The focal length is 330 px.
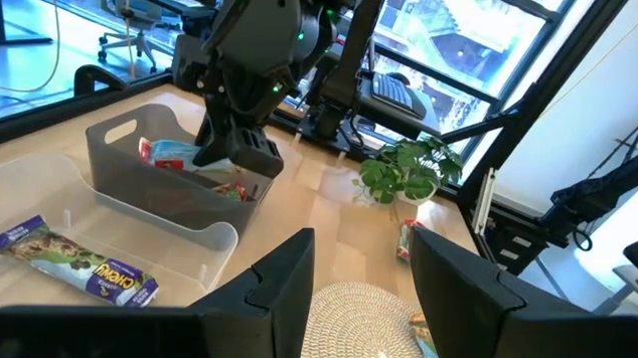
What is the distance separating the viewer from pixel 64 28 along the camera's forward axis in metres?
2.923

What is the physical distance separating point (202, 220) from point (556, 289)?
109.09 inches

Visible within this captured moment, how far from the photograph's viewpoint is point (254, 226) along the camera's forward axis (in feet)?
1.440

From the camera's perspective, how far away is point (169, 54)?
305.6cm

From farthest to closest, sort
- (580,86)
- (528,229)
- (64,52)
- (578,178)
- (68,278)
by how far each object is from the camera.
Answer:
1. (578,178)
2. (580,86)
3. (64,52)
4. (528,229)
5. (68,278)

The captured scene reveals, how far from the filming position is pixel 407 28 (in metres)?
3.288

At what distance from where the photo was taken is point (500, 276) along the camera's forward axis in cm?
6.8

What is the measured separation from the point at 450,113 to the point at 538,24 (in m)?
1.130

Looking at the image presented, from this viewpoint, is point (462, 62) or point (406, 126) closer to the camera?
point (406, 126)

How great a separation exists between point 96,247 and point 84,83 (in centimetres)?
37.9

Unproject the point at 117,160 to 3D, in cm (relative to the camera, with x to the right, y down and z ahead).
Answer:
(-20.8, -1.9, 33.6)

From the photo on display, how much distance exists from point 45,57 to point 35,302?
9.570 feet

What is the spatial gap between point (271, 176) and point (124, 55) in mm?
3302

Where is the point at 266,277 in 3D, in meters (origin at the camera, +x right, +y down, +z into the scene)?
(-0.011, 0.021, 0.070)

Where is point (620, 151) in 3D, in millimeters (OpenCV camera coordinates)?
(2768, -254, 2932)

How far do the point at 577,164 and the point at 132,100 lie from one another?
3757 mm

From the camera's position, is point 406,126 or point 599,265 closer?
point 406,126

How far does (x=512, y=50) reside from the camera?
3253 mm

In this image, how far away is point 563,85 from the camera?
611mm

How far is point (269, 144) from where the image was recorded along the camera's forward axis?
0.322 m

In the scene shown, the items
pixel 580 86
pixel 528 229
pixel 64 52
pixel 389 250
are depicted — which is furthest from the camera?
pixel 580 86

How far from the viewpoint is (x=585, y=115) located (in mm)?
2910

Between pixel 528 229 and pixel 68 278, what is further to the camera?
pixel 528 229
